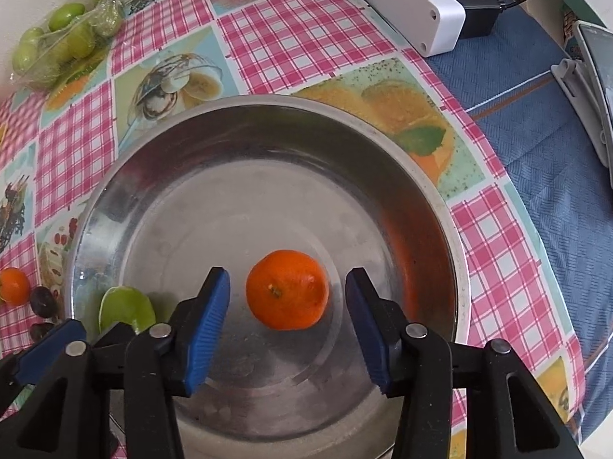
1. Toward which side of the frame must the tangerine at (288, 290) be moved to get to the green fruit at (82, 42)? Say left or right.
left
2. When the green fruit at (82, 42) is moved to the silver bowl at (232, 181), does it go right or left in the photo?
right
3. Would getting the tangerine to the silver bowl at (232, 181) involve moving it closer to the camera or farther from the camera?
farther
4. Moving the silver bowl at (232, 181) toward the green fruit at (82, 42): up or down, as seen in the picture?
up
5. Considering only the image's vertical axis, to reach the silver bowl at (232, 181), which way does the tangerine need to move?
up
